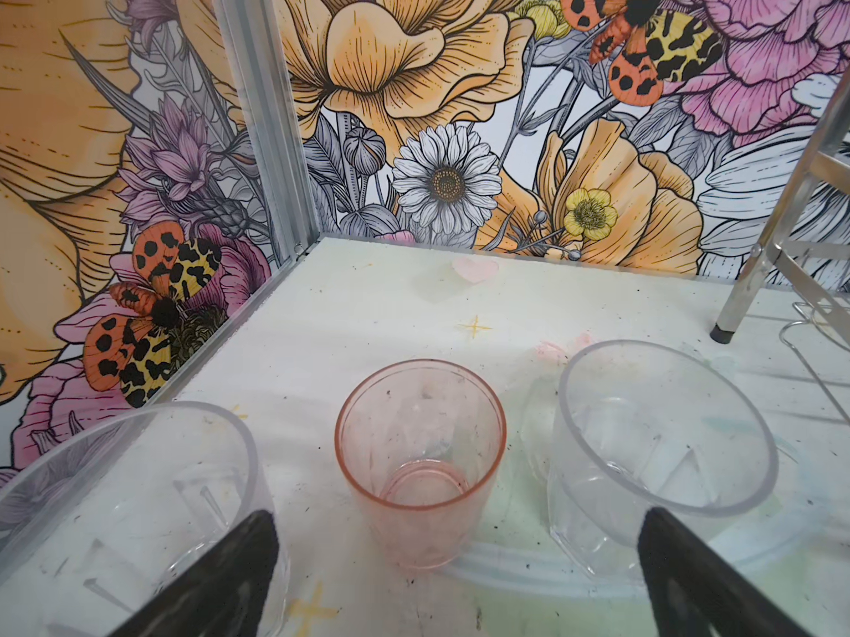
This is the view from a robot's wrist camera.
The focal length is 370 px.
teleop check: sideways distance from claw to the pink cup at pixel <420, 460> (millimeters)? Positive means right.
-23
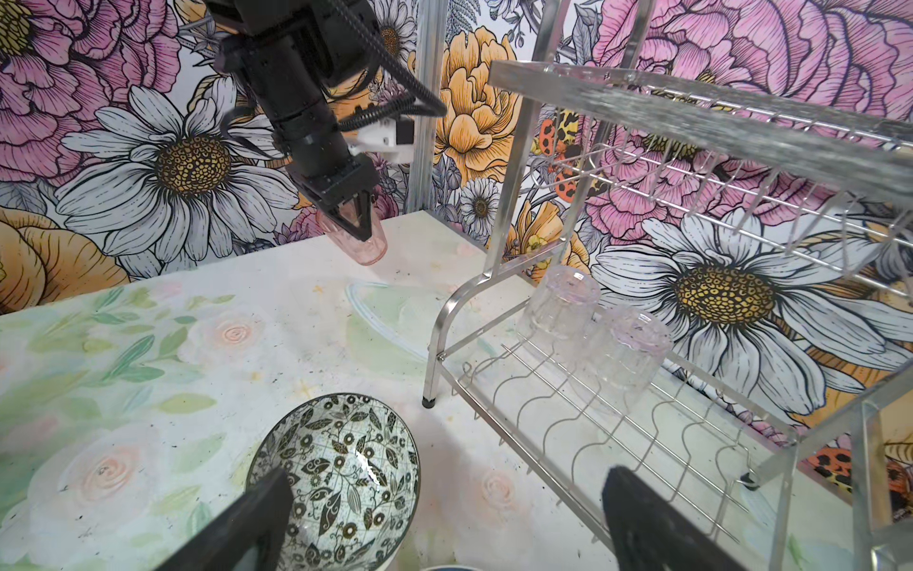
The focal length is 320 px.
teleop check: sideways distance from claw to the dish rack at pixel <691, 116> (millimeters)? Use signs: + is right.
101
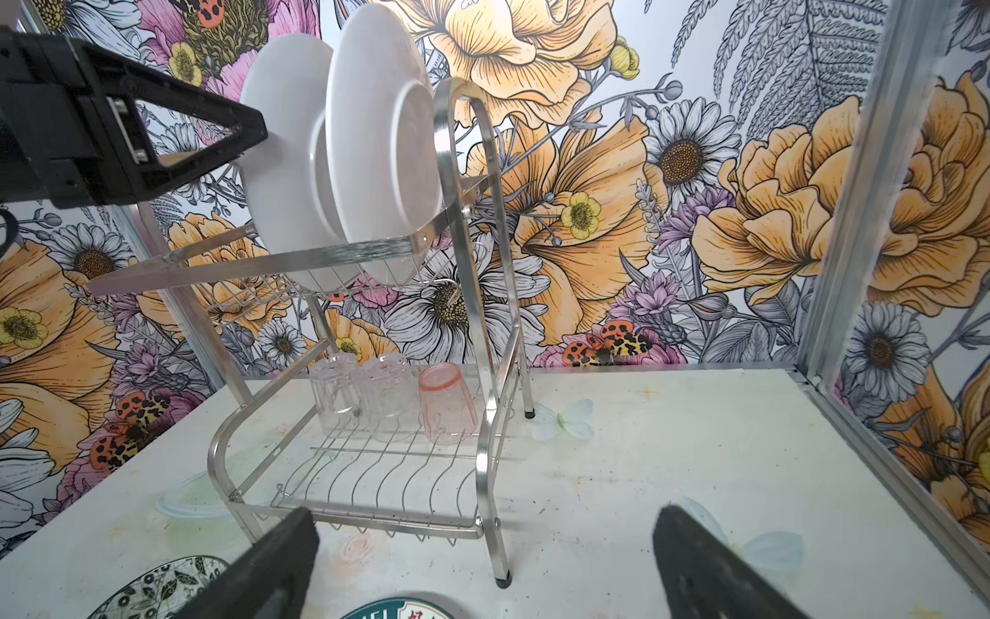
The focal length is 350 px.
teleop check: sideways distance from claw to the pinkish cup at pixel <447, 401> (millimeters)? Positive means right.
-42
